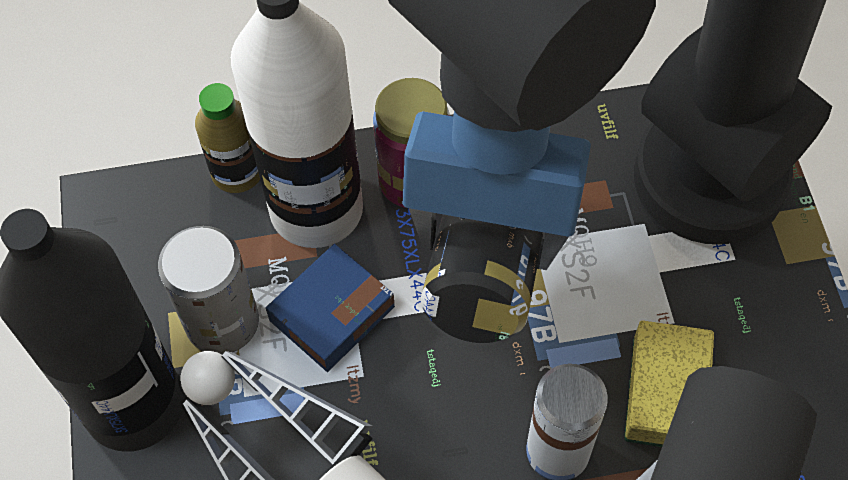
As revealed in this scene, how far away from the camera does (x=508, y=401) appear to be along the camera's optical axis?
1049 mm

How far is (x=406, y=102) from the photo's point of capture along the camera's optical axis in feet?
3.43

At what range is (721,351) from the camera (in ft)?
3.50

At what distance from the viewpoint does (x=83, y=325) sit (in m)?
0.83

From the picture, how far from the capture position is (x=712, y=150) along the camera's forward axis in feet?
3.33

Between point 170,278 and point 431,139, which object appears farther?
point 170,278

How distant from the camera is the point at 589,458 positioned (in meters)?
1.01

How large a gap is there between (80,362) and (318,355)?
235mm

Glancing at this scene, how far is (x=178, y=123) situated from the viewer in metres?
2.16

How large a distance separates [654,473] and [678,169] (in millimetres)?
523

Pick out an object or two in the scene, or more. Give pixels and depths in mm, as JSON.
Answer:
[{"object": "bottle", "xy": [225, 140], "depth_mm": 1075}, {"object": "ball", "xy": [207, 378], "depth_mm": 887}]

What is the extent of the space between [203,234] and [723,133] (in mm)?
432

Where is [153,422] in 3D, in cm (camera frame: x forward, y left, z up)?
(100.2, 22.2, -15.0)

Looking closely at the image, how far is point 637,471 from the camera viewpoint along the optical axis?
1018 millimetres

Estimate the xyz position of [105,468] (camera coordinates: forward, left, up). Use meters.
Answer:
(1.026, 0.267, -0.192)

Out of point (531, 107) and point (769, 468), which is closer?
point (769, 468)

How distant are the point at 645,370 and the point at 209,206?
429 mm

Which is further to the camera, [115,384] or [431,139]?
[115,384]
